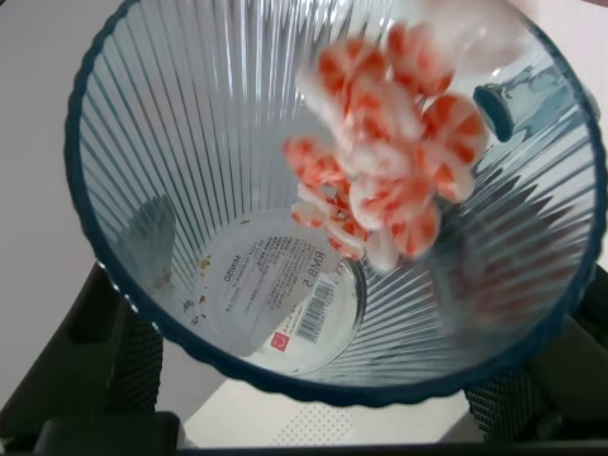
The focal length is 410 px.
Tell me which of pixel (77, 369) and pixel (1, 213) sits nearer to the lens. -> Pixel (77, 369).
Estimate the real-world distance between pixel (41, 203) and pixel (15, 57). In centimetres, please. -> 18.2 cm.
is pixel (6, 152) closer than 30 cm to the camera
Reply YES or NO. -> NO.
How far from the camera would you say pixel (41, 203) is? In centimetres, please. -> 46.0 cm.
